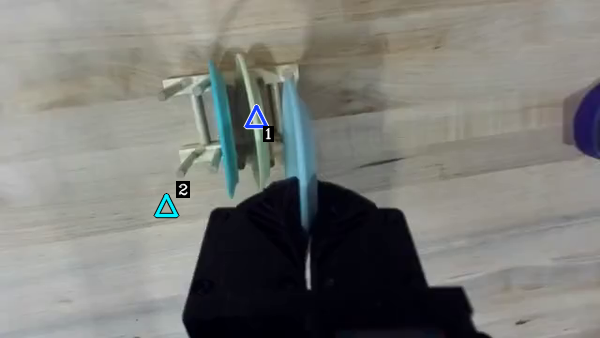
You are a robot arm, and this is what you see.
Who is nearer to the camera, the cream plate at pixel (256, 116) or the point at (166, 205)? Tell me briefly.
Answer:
The cream plate at pixel (256, 116), I think.
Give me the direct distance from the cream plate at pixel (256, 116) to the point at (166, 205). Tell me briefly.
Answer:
Around 19.2 cm.
